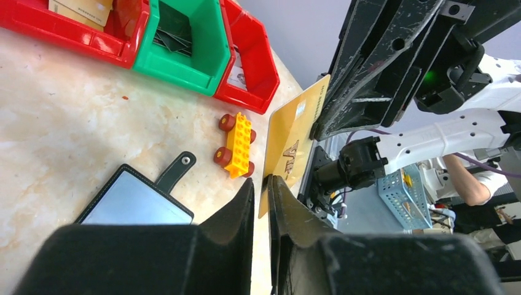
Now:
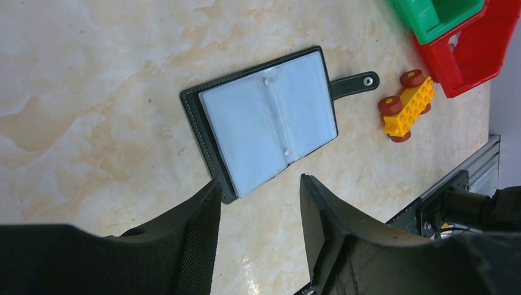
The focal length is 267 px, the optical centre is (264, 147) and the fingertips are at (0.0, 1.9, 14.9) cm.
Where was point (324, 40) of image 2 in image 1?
[126, 155]
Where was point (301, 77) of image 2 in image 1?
[123, 202]
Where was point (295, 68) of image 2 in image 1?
[111, 200]
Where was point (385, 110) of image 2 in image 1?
[221, 162]
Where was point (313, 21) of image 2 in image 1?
[103, 148]
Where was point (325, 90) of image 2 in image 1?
[155, 193]
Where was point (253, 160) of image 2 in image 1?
out of view
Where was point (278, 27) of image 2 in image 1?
[69, 180]
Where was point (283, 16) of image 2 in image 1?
[68, 168]
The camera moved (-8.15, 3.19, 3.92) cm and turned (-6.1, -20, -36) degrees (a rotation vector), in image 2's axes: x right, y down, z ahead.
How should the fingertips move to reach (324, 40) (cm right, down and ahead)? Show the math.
Same point in image 1: (126, 155)
Lens distortion: small
Without the rotation = (126, 155) rotated by (6.1, 20, 36) degrees = (251, 80)
Parallax in x = 251 - 324 = -73 px
Pixels from centre = 251 - 264 = -13 px
Depth = (focal length * move right - pixels from centre * move ahead) / parallax = (267 * (-8.15) - (-13) * 3.92) / (-73) = (-2176.05 - (-50.96)) / (-73) = -2125.09 / (-73) = 29.1 cm
Right of the camera = (x - centre x) * depth / focal length = (324 - 264) * 29.1 / 267 = 6.5 cm
Down from the camera = (y - centre y) * depth / focal length = (40 - 147) * 29.1 / 267 = -11.7 cm
Offset = (right, down, depth) - fingertips = (6.5, -11.7, 29.1) - (0.0, 1.9, 14.9) = (6.5, -13.6, 14.2) cm
If I closed now, would that point be between the fingertips? no
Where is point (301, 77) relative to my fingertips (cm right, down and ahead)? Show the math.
Same point in image 1: (123, 202)
Lens distortion: small
Without the rotation = (123, 202) rotated by (6.1, 20, 36) degrees = (226, 114)
Parallax in x = 226 - 301 = -75 px
Pixels from centre = 226 - 264 = -38 px
Depth = (focal length * move right - pixels from centre * move ahead) / parallax = (267 * (-8.15) - (-38) * 3.92) / (-75) = (-2176.05 - (-148.96)) / (-75) = -2027.09 / (-75) = 27.0 cm
Right of the camera = (x - centre x) * depth / focal length = (301 - 264) * 27.0 / 267 = 3.7 cm
Down from the camera = (y - centre y) * depth / focal length = (77 - 147) * 27.0 / 267 = -7.1 cm
Offset = (right, down, depth) - fingertips = (3.7, -7.1, 27.0) - (0.0, 1.9, 14.9) = (3.7, -9.0, 12.1) cm
If I closed now, would that point be between the fingertips? no
